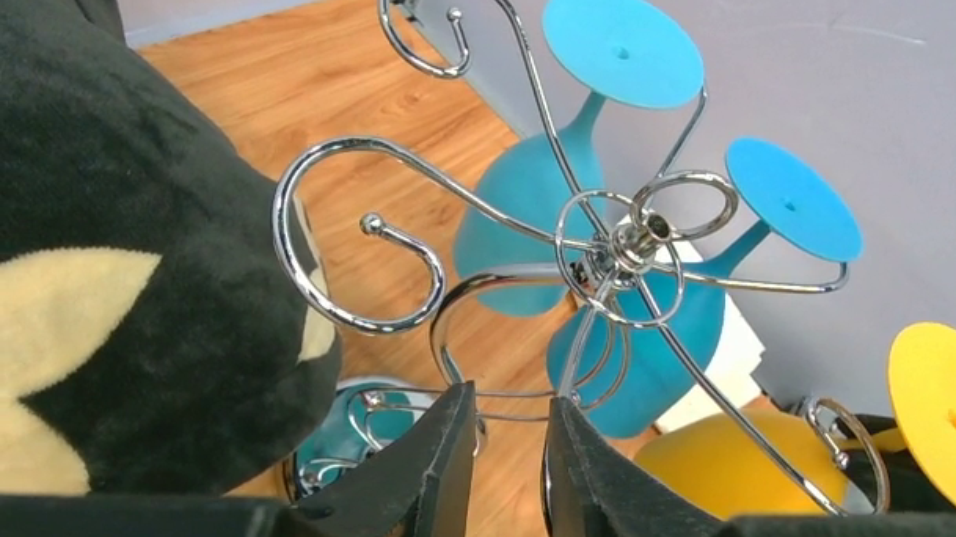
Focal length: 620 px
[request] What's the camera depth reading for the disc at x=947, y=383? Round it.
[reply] ~22 cm.
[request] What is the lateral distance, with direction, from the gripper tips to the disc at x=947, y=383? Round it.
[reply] 16 cm right.
